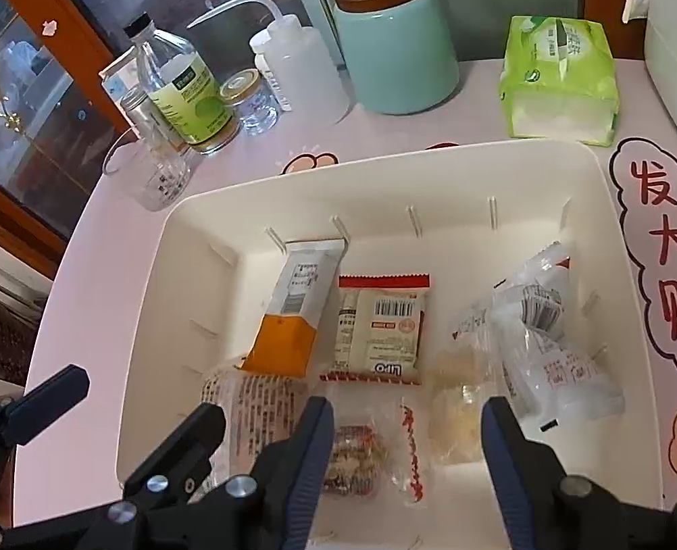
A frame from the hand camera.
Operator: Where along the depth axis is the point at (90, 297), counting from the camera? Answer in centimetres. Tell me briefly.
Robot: The point at (90, 297) is at a depth of 45.1 centimeters.
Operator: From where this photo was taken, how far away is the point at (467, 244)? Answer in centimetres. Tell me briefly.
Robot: The point at (467, 244) sits 29.6 centimeters from the camera.
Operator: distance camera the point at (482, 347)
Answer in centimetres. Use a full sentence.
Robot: In this image, the depth of the point at (482, 347) is roughly 20.5 centimeters.
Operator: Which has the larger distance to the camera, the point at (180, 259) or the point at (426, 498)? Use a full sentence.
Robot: Between the point at (180, 259) and the point at (426, 498), the one lying at greater depth is the point at (180, 259).
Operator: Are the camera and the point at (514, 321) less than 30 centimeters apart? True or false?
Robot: true
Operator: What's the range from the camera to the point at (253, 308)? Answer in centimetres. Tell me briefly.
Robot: The point at (253, 308) sits 34.3 centimeters from the camera.
